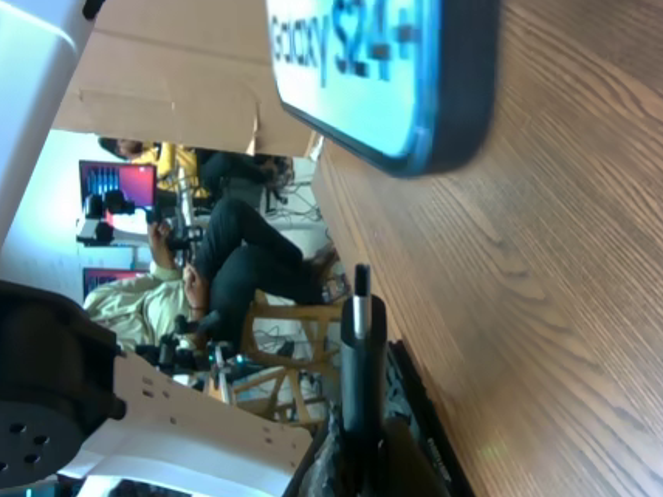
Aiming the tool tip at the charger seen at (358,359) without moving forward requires 3 mm to the left and 21 mm up.
